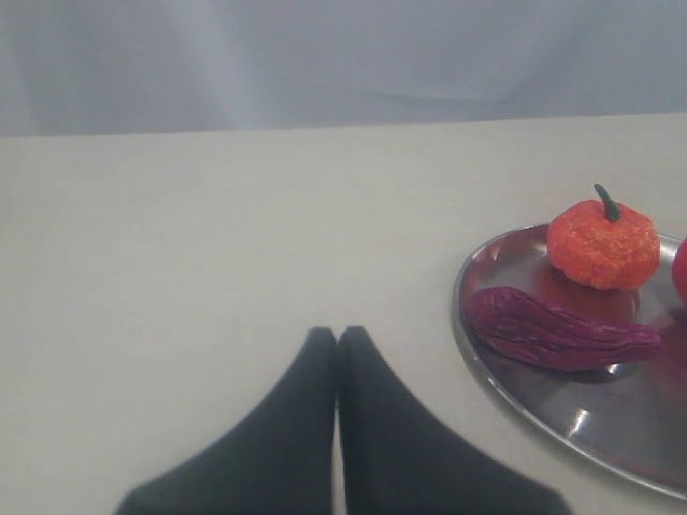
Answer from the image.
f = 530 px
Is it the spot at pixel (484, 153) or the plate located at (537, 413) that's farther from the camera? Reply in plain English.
I think the spot at pixel (484, 153).
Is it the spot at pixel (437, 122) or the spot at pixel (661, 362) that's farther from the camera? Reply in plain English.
I think the spot at pixel (437, 122).
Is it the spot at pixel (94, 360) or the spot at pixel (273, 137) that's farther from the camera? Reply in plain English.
I think the spot at pixel (273, 137).
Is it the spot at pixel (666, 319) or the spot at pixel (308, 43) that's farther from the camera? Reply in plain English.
I think the spot at pixel (308, 43).
